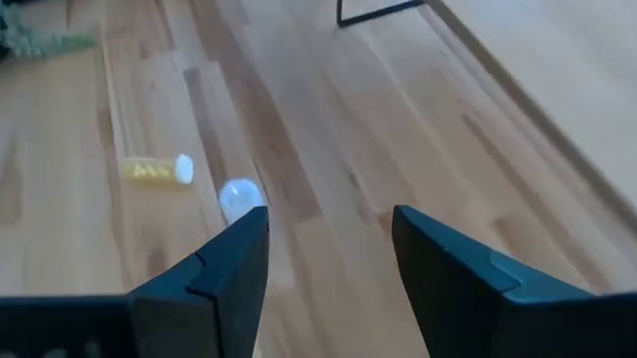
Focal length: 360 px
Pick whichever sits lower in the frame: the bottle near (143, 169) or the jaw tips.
the jaw tips
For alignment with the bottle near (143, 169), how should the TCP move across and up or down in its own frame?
0.171 metres left; 0.082 metres down
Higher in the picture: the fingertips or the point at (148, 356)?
the fingertips
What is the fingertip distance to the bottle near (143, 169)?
about 0.302 metres
